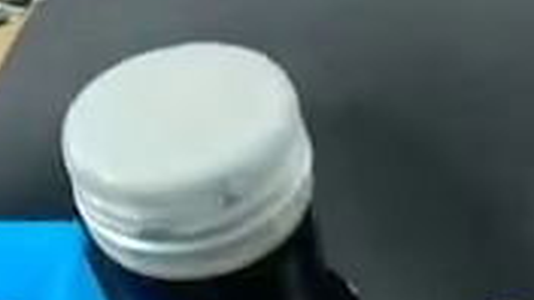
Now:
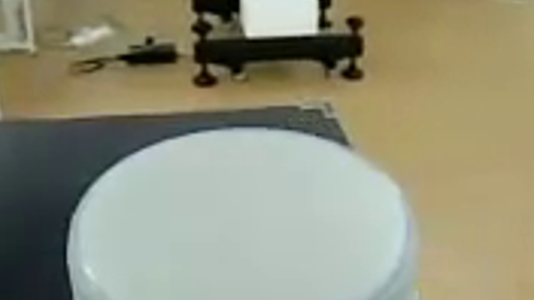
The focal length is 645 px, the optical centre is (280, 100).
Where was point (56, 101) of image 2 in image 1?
out of view
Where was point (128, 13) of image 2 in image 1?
out of view
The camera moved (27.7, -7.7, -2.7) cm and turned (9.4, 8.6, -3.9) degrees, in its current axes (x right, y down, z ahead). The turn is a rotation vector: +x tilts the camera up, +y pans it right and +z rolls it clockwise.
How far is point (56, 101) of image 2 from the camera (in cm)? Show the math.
Same point in image 1: out of view, so can't triangulate
Depth by eye ≈ 240.5 cm
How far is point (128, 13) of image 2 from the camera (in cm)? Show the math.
Same point in image 1: out of view, so can't triangulate
Depth by eye ≈ 327.1 cm
